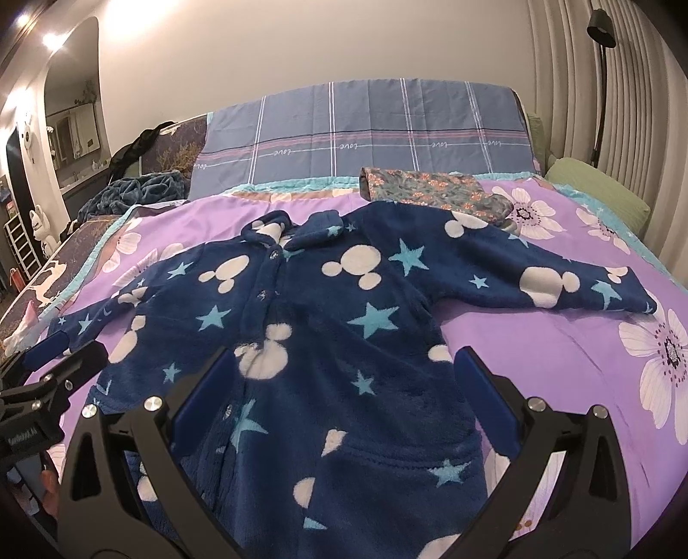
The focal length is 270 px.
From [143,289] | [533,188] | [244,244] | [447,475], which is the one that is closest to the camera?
[447,475]

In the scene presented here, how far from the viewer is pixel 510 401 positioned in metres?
0.067

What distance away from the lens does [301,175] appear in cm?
91.2

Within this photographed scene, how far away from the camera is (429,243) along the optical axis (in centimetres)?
34.3

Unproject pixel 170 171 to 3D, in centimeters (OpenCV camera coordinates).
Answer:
(-86.8, -50.6, 104.1)

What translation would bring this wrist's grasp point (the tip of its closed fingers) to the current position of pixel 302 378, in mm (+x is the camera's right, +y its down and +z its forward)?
(-39, 59, 96)

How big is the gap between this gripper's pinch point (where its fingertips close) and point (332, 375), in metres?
0.113

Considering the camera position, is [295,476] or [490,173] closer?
[295,476]

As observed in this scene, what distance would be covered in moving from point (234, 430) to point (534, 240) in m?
0.598

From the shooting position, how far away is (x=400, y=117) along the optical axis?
92.5 cm

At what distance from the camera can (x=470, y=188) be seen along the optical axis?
440 mm

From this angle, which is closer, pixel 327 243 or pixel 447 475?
pixel 447 475

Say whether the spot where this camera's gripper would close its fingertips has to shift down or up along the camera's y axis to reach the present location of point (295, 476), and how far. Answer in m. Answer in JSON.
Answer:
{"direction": "down", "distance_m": 0.111}

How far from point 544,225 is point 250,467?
710mm

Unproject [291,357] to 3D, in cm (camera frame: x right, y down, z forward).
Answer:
(-5.3, 8.3, 24.9)

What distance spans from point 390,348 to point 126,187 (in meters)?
1.315

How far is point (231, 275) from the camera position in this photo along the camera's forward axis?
1.206 feet

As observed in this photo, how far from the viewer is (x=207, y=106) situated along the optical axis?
103.9cm

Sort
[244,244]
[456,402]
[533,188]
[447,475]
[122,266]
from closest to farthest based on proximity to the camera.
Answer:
1. [447,475]
2. [456,402]
3. [244,244]
4. [122,266]
5. [533,188]

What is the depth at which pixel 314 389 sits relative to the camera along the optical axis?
0.215m

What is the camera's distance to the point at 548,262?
0.277m

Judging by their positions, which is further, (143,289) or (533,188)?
(533,188)

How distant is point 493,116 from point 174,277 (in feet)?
4.186

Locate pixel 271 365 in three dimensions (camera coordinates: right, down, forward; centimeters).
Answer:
(-7.1, 8.9, 23.7)

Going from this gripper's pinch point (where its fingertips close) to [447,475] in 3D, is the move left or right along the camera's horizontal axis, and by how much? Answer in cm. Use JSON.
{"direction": "right", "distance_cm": 7.1}

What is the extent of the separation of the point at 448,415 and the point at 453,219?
0.886ft

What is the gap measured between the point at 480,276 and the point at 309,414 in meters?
0.257
